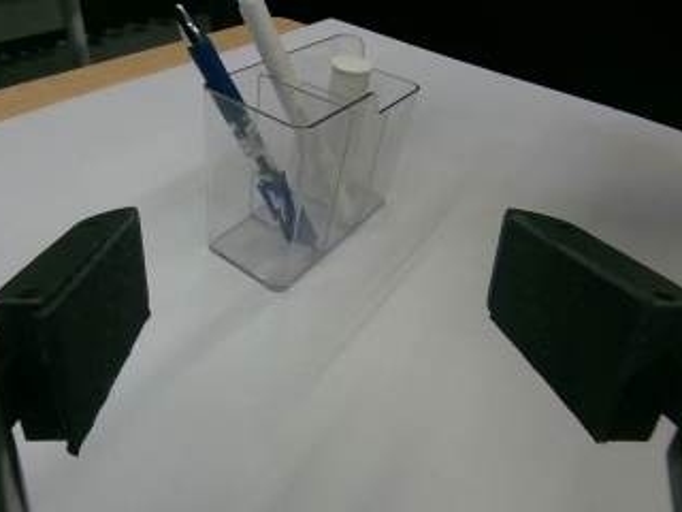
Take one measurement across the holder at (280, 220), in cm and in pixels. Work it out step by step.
True span ≈ 14.9 cm
Opposite edges: (207, 222), (383, 70)
Span in the image = √((383 − 207)² + (222 − 70)²) = 233 px
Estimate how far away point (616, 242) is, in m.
0.328
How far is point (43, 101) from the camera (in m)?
0.441
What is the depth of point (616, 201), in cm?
36.8
